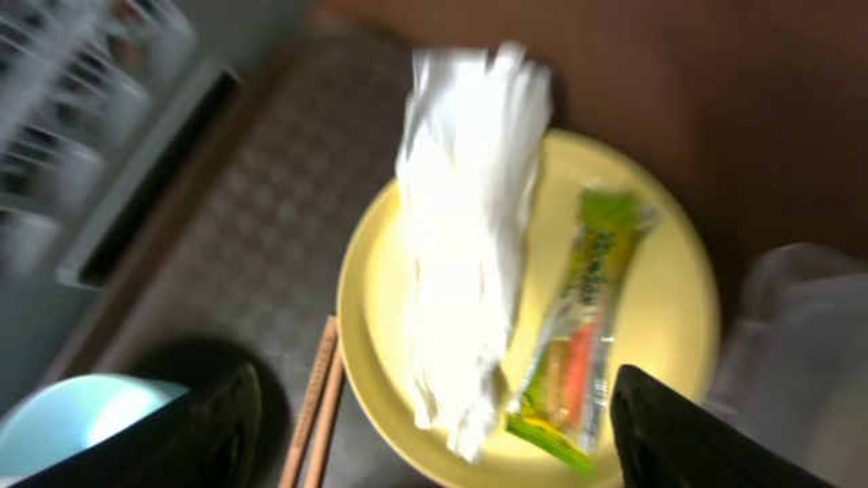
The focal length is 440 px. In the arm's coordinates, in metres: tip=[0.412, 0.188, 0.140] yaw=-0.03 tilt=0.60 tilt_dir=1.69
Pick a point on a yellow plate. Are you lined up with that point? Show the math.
Yellow plate: at (667, 307)
Spot straight below the gripper: (456, 351)
Offset right in the image ≈ 0.106 m
Offset up in the image ≈ 0.023 m
Image right, in the arm's axes = (cos(yaw), sin(yaw)) = (cos(-0.03), sin(-0.03)) = (1.000, -0.030)
Image up, in the arm's axes = (-sin(yaw), cos(yaw)) = (0.030, 1.000)
Move = offset right × image right + offset up × image up = 0.106 × (1.000, -0.030) + 0.023 × (0.030, 1.000) = (0.107, 0.020) m
Goal = tip + move = (0.412, 0.188) + (0.107, 0.020) = (0.519, 0.208) m
Length of the move = √(0.107² + 0.020²) = 0.109 m
Lined up (within 0.02 m)? 0.109 ≥ 0.02, so no
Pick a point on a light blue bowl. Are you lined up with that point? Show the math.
Light blue bowl: at (91, 405)
Spot straight below the gripper: (456, 351)
Offset right in the image ≈ -0.183 m
Offset up in the image ≈ -0.029 m
Image right, in the arm's axes = (cos(yaw), sin(yaw)) = (cos(-0.03), sin(-0.03)) = (1.000, -0.030)
Image up, in the arm's axes = (-sin(yaw), cos(yaw)) = (0.030, 1.000)
Move = offset right × image right + offset up × image up = -0.183 × (1.000, -0.030) + (-0.029) × (0.030, 1.000) = (-0.184, -0.024) m
Goal = tip + move = (0.412, 0.188) + (-0.184, -0.024) = (0.228, 0.164) m
Length of the move = √((-0.184)² + (-0.024)²) = 0.186 m
Lined up (within 0.02 m)? 0.186 ≥ 0.02, so no
